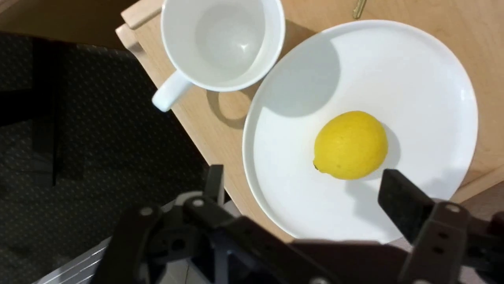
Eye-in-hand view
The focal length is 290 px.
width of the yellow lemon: 7.0 centimeters
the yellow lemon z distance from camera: 27.9 centimeters
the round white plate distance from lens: 32.2 centimeters
